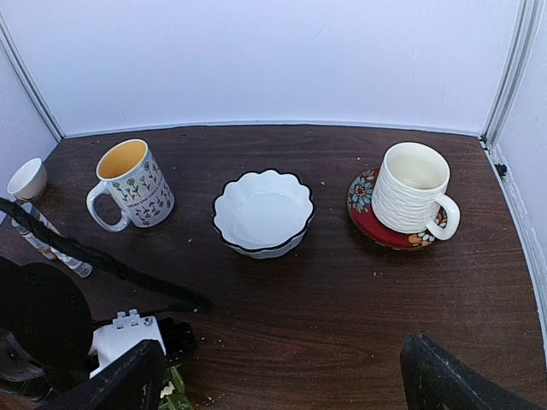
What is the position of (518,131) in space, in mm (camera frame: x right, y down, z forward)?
(474, -140, 422)

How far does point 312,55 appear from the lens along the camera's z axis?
0.487 m

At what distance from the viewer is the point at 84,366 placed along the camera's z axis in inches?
6.38

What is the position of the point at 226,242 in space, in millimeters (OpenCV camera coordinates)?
(-63, 49, 355)

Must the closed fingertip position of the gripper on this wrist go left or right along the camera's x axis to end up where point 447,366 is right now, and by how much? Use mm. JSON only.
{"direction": "right", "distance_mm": 47}

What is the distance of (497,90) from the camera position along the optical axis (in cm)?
44.4

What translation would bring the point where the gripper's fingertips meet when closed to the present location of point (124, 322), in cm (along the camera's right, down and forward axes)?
(-12.1, 3.9, 10.0)

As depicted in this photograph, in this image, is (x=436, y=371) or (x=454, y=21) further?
(x=454, y=21)

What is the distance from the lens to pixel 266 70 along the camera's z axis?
20.65 inches

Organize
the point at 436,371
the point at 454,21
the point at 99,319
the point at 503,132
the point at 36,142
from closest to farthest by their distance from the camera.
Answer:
the point at 436,371 → the point at 99,319 → the point at 454,21 → the point at 503,132 → the point at 36,142

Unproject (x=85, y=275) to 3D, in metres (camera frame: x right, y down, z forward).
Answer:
(-0.311, 0.117, 0.387)

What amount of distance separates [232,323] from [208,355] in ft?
0.164

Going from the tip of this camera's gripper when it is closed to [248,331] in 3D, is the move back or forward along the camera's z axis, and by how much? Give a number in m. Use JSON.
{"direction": "forward", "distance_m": 0.230}

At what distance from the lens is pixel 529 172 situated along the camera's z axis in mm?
391

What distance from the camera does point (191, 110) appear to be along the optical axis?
0.624m

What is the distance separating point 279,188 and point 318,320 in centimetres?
20.1

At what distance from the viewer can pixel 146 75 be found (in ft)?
1.846

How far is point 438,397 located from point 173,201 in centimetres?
45.6

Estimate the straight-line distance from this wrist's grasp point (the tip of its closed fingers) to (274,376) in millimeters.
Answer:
237

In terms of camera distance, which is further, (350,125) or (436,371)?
(350,125)

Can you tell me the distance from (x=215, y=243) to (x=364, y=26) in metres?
0.439

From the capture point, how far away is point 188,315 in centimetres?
34.1

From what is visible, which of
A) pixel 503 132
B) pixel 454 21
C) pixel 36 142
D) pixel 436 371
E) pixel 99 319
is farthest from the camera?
pixel 36 142

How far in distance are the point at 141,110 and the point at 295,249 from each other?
0.529m

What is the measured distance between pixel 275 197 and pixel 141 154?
8.57 inches

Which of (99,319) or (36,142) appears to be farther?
(36,142)

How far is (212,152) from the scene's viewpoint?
0.545 metres
